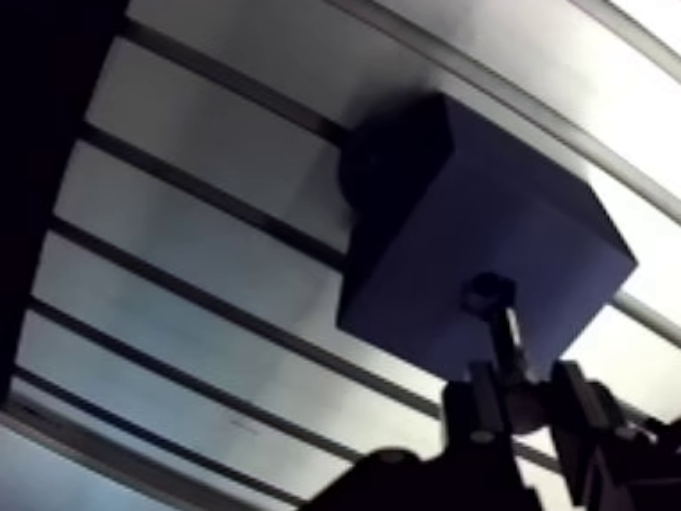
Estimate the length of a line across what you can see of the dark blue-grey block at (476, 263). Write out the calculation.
Physical span ≈ 11.0 cm
Endpoints: (338, 175), (581, 330)
Span in the image = √((581 − 338)² + (330 − 175)²) = 288 px
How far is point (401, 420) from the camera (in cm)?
35.0
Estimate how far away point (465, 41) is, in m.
0.25
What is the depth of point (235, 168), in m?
0.28
